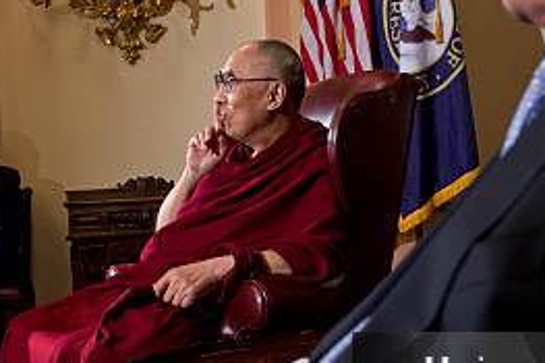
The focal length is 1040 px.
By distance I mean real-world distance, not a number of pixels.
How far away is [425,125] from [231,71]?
4.06 feet

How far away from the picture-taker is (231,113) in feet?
9.70

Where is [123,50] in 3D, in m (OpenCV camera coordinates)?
(-0.81, -0.70, 5.69)

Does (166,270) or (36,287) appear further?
(36,287)

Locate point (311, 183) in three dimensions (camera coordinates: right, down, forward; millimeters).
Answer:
(105, 7, 2800)

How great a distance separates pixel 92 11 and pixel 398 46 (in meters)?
2.17

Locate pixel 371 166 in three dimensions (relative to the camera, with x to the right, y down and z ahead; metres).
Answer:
(0.25, -0.04, 2.70)

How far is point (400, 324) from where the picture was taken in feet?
2.97

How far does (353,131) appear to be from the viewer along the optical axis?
2.63 meters

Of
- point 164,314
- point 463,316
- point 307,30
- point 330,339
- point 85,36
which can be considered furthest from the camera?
point 85,36

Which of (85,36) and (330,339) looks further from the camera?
(85,36)

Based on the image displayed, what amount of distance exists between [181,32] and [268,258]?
3368 millimetres

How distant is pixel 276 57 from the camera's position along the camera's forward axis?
2925 mm

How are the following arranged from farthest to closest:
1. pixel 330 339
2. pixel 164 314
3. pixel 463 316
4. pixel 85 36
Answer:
pixel 85 36 → pixel 164 314 → pixel 330 339 → pixel 463 316

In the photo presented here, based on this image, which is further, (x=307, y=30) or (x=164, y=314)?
(x=307, y=30)

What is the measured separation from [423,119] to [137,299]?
170 cm

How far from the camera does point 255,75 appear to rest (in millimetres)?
2914

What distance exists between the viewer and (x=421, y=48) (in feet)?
13.1

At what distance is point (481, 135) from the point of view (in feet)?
14.2

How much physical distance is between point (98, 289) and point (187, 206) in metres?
0.35

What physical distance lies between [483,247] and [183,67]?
5013 millimetres

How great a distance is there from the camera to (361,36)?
14.1ft

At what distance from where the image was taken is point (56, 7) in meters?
5.65
